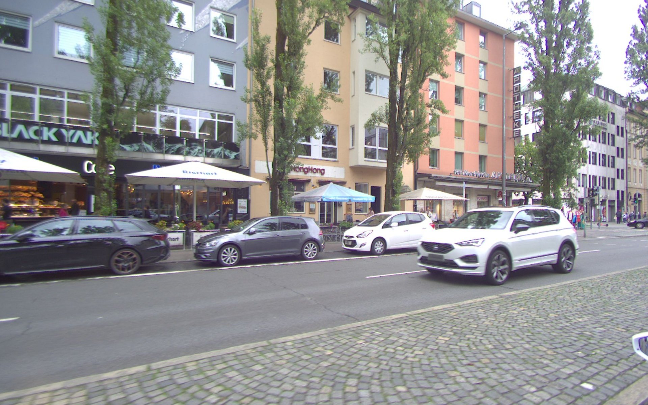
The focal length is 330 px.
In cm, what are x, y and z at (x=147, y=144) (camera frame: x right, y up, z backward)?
(-914, 297, -1697)

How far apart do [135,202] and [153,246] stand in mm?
11336

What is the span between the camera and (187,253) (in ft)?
37.8

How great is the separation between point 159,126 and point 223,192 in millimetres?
6127

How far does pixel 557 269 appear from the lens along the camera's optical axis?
27.5 ft

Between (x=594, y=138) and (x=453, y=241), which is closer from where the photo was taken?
(x=453, y=241)

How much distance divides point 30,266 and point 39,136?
34.6 feet

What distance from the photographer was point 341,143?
24373 millimetres

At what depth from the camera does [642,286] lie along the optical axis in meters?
5.84

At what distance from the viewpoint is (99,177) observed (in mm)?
12439

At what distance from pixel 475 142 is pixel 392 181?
1645cm

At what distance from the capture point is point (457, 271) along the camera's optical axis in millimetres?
8182

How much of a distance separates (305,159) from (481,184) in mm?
17006

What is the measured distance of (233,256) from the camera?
31.7ft

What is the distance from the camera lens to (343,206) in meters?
24.4

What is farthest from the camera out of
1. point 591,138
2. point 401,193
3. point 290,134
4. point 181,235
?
point 591,138

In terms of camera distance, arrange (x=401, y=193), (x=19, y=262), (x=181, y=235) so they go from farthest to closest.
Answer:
1. (x=401, y=193)
2. (x=181, y=235)
3. (x=19, y=262)

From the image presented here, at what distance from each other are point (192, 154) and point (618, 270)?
1780 cm

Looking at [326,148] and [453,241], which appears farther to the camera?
[326,148]

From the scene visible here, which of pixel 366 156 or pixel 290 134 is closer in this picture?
pixel 290 134

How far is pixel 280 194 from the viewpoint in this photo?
1618 cm

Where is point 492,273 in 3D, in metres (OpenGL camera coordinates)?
(3.91, -1.55, -7.83)

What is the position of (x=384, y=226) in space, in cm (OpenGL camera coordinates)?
(220, -78, -1257)
